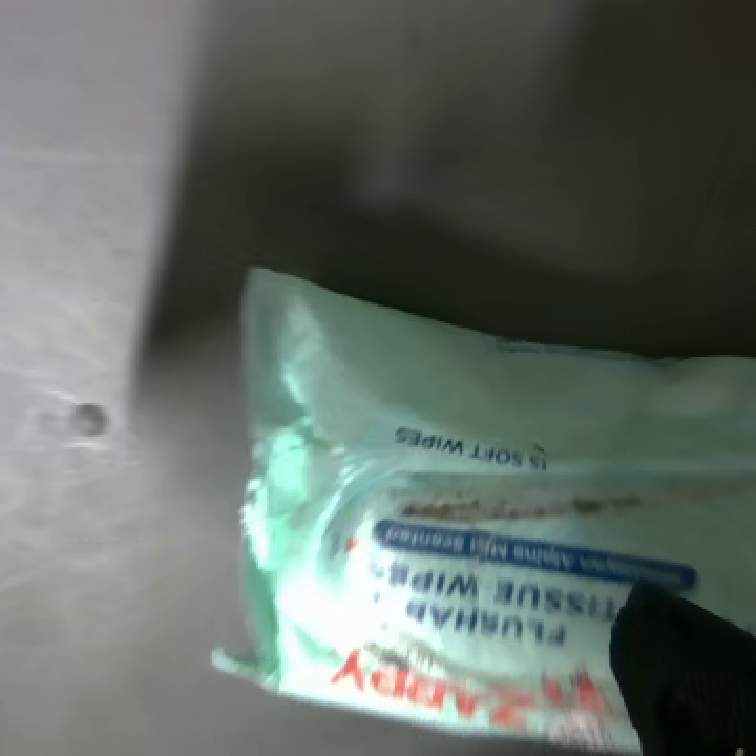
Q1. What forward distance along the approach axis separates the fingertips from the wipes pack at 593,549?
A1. 0.9cm

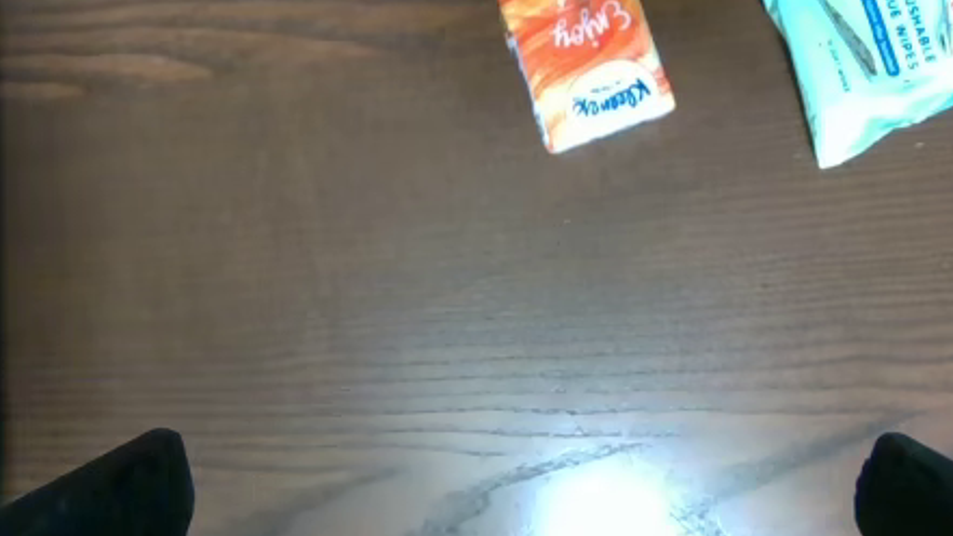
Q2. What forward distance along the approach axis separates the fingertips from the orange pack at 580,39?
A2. 20.4cm

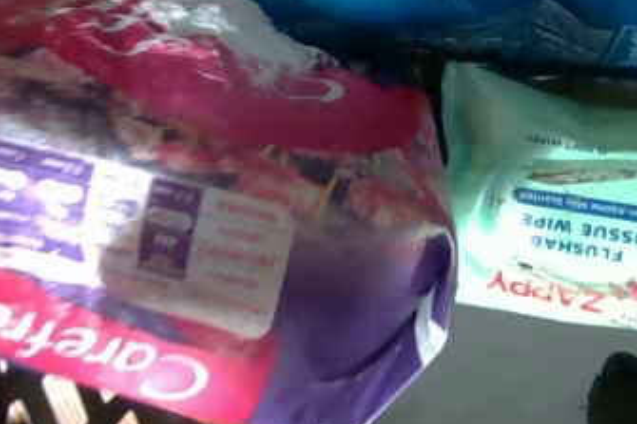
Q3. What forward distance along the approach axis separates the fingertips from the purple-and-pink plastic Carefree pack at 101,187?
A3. 2.2cm

